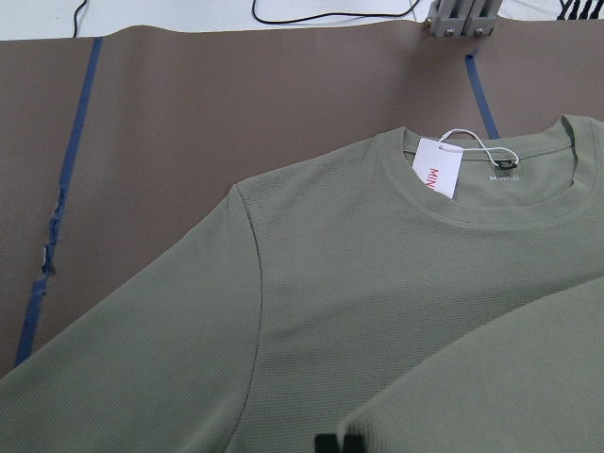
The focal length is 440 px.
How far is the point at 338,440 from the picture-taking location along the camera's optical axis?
163 mm

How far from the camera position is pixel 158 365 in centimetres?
31.2

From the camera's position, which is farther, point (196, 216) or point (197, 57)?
point (197, 57)

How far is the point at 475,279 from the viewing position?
1.130ft

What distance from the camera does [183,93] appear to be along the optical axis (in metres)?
0.440

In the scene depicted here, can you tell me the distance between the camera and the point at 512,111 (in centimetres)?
43.2

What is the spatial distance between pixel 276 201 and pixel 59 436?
0.756ft

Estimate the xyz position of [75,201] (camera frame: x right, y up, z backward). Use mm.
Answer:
(-198, 20, -378)

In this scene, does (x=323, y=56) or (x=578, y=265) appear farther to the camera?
(x=323, y=56)

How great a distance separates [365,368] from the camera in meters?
0.309

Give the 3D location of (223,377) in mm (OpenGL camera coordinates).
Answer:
(-56, -108, -308)

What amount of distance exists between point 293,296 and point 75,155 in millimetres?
245

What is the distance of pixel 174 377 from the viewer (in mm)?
307

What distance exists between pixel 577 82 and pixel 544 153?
0.365 ft

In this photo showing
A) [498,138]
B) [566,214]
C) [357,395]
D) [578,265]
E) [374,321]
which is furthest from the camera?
[498,138]

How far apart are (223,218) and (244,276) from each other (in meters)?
0.057

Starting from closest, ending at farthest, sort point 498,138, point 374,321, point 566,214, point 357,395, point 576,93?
point 357,395 → point 374,321 → point 566,214 → point 498,138 → point 576,93

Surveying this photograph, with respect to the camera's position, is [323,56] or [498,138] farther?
[323,56]

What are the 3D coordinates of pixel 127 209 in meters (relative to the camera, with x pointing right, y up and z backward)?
(-0.150, 0.014, -0.374)

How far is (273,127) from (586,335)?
30.9 cm

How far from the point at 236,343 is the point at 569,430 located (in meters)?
0.223

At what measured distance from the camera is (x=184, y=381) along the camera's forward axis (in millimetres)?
306

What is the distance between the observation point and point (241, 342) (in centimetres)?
32.0
